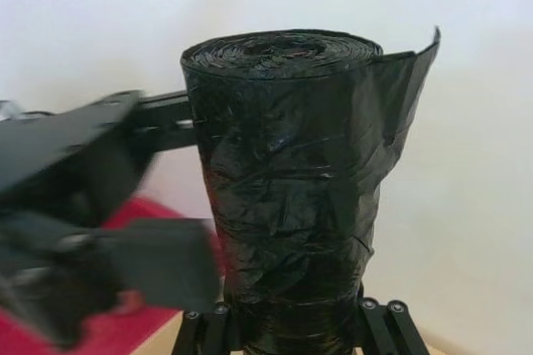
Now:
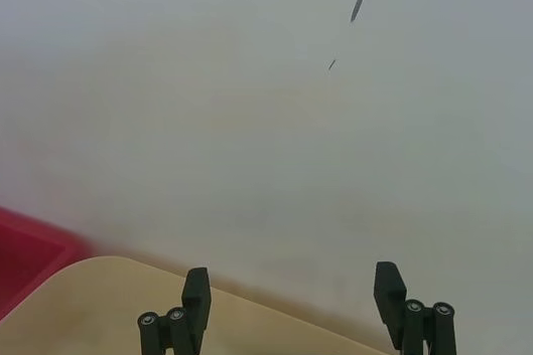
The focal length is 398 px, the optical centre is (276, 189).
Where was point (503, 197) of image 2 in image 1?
out of view
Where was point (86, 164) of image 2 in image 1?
hidden
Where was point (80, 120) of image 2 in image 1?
hidden
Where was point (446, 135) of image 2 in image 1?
out of view
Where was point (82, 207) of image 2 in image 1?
hidden
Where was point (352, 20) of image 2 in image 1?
out of view
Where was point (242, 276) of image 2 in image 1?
hidden
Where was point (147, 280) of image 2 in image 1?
hidden
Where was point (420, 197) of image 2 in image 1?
out of view
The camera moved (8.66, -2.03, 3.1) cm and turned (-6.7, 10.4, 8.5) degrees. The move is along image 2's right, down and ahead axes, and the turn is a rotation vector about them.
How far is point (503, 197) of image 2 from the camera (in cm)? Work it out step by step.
In image 1: out of view, so can't triangulate
Depth by eye ≈ 21.8 cm
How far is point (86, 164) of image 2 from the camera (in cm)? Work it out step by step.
In image 1: hidden, so can't triangulate
Depth by eye ≈ 32.4 cm
